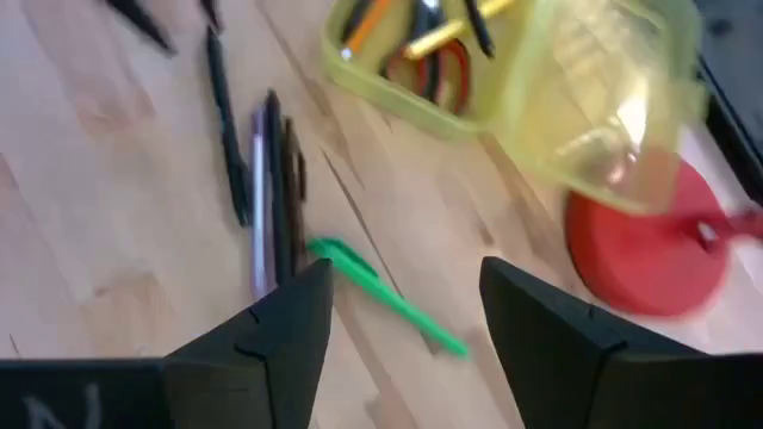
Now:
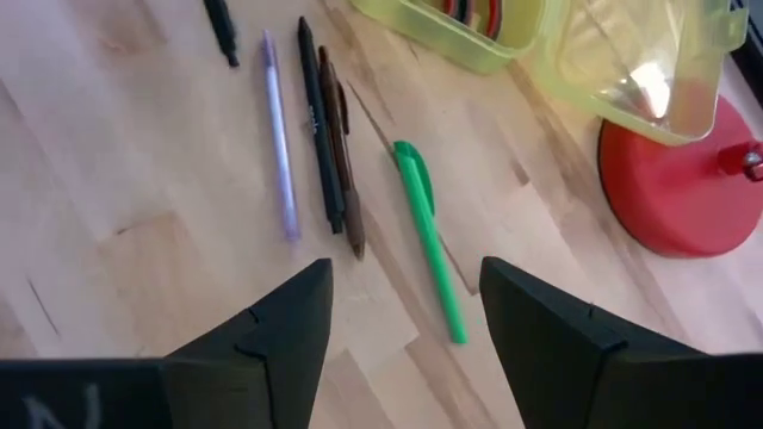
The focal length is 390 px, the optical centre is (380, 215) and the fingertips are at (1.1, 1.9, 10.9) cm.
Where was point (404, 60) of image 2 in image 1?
[376, 127]
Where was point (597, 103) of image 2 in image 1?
[562, 172]
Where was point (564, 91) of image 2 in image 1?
[528, 161]
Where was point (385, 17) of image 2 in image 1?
[358, 89]
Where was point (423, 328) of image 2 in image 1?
[384, 388]
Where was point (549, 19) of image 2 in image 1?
[511, 95]
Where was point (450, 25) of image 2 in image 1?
[415, 101]
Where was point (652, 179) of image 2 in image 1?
[614, 247]
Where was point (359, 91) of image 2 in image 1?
[331, 157]
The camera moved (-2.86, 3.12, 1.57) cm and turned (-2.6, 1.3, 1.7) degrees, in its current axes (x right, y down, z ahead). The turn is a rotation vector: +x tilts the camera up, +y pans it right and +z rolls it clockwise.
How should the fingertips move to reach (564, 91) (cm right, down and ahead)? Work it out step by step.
Match in image 1: (528, 161)
Lens distortion: small
Without the rotation = (528, 161) rotated by (2.6, -1.3, -1.7) degrees = (517, 139)
Parallax in y = 139 - 91 = 48 px
Pixels from centre = 139 - 215 = -76 px
Depth = (focal length × move down - pixels from centre × move ahead) / parallax = (390 × 3.12 - (-76) × 1.57) / 48 = (1216.8 - (-119.32)) / 48 = 1336.12 / 48 = 27.8 cm
Right of the camera ≈ 13.3 cm
Down from the camera ≈ -9.0 cm
From the fingertips = (right, down, depth) - fingertips = (13.3, -9.0, 27.8) - (1.1, 1.9, 10.9) = (12.2, -10.9, 16.9) cm
If I closed now, would that point be between the fingertips? no
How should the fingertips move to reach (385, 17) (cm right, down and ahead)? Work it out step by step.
Match in image 1: (358, 89)
Lens distortion: small
Without the rotation = (358, 89) rotated by (2.6, -1.3, -1.7) degrees = (345, 70)
Parallax in y = 70 - 17 = 53 px
Pixels from centre = 70 - 215 = -145 px
Depth = (focal length × move down - pixels from centre × move ahead) / parallax = (390 × 3.12 - (-145) × 1.57) / 53 = (1216.8 - (-227.65)) / 53 = 1444.45 / 53 = 27.3 cm
Right of the camera ≈ 0.4 cm
Down from the camera ≈ -14.0 cm
From the fingertips = (right, down, depth) - fingertips = (0.4, -14.0, 27.3) - (1.1, 1.9, 10.9) = (-0.7, -15.9, 16.4) cm
If I closed now, would that point be between the fingertips? no
